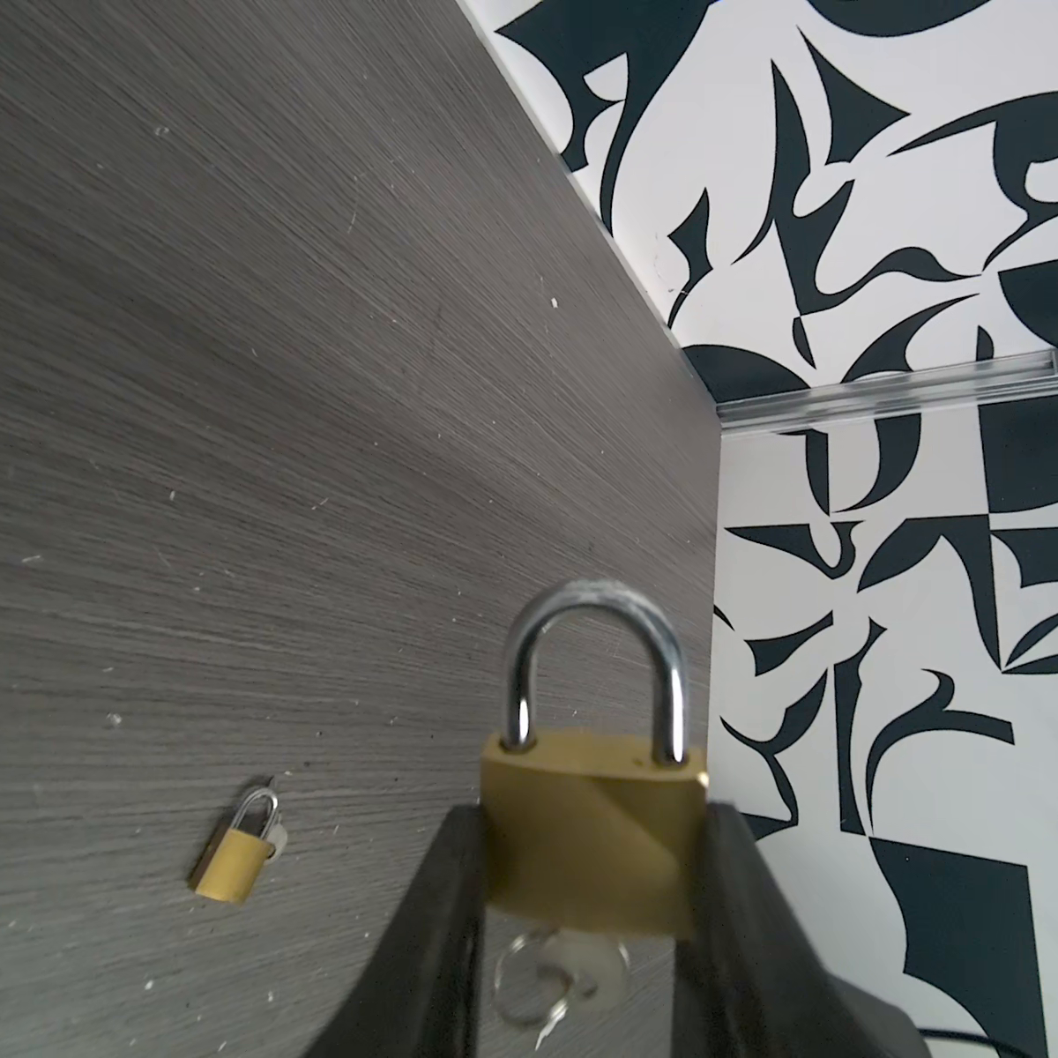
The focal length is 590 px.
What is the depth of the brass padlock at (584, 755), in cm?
9.1
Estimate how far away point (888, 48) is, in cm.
41.5
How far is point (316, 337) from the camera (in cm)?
26.7
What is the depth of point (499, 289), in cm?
39.0
